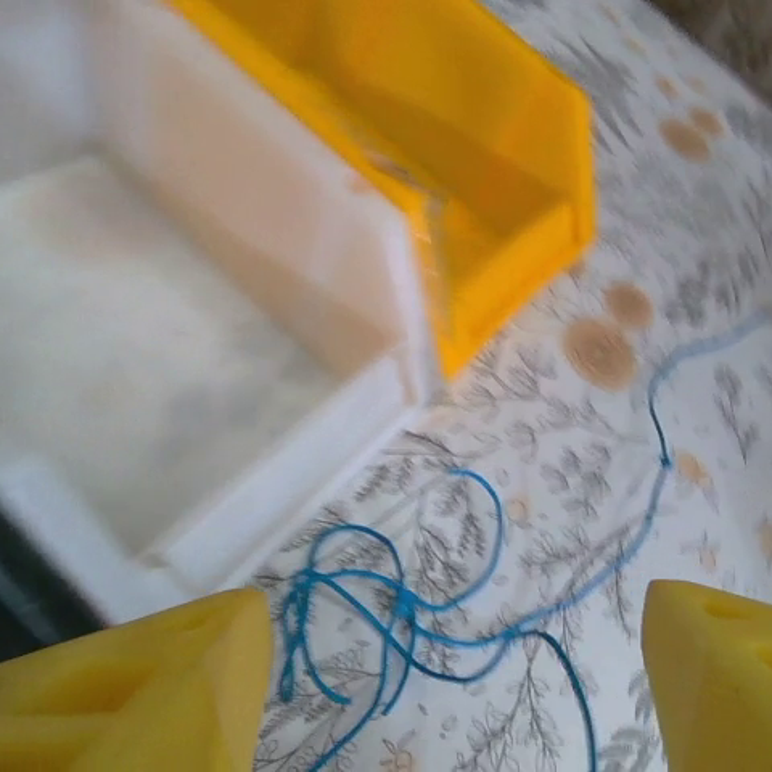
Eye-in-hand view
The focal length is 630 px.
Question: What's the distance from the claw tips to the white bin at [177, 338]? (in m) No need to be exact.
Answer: 0.17 m.

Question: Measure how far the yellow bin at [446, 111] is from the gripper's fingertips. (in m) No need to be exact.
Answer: 0.25 m.

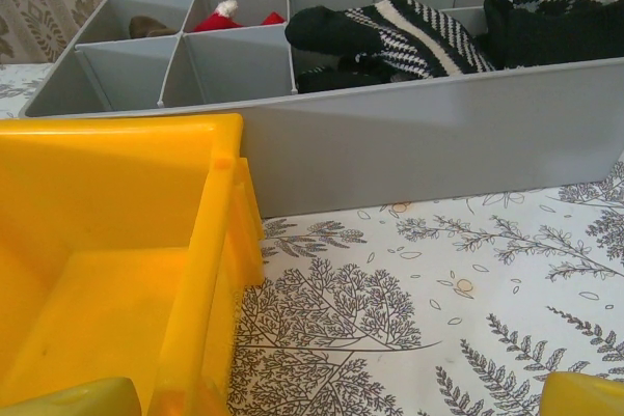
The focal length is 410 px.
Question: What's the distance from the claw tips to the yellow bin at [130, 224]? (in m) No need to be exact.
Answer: 0.16 m.

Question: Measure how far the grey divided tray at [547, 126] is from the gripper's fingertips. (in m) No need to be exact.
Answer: 0.18 m.

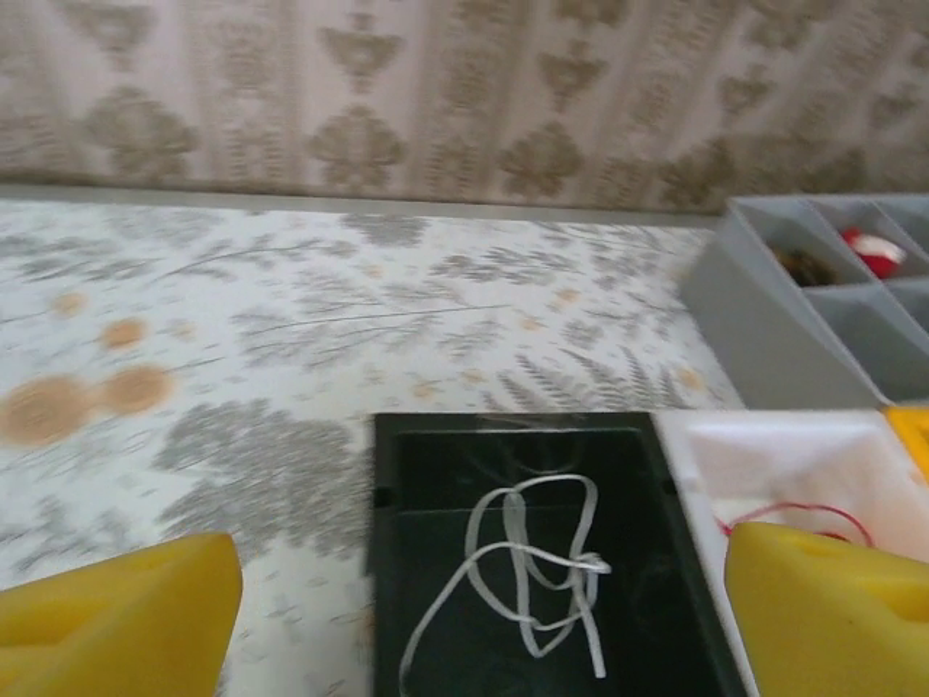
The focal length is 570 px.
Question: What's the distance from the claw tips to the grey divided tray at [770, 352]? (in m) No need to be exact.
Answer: 0.30 m.

